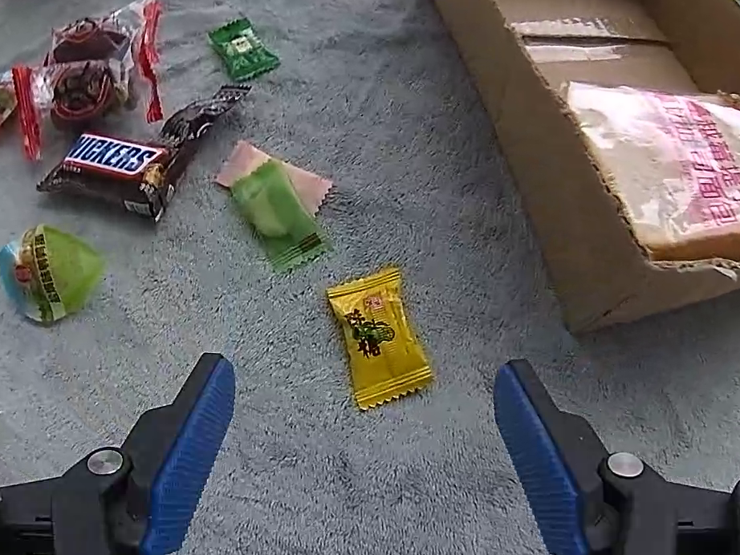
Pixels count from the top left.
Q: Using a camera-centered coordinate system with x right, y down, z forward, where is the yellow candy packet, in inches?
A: (0.4, 1.6, 6.6)
